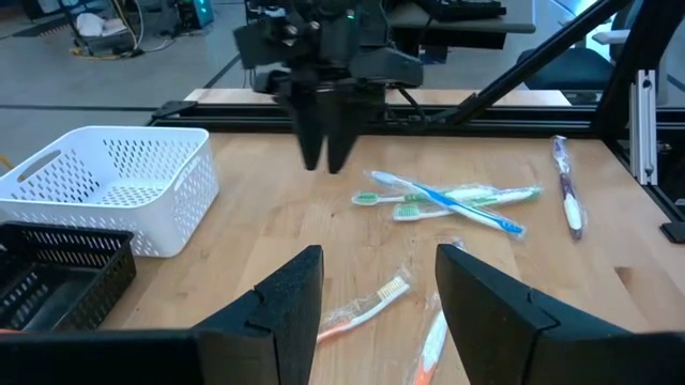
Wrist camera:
Would the gripper still be short of the toothbrush near (383, 178) after advancing 19 centimetres in the direction it points?
Answer: Yes
If you want to line up with the toothbrush near (383, 178), is it a left or a right move?
Answer: right
